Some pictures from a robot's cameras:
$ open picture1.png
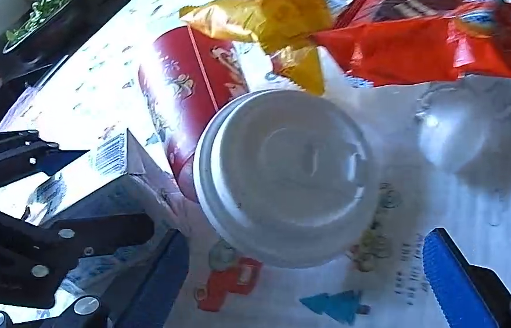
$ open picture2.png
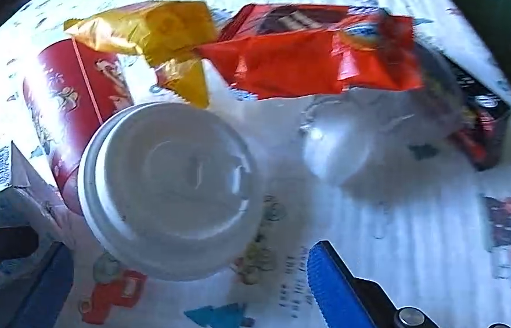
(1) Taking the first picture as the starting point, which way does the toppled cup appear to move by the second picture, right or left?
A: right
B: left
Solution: B
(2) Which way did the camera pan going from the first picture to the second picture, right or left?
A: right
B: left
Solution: A
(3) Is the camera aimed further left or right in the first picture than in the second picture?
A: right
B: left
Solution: B
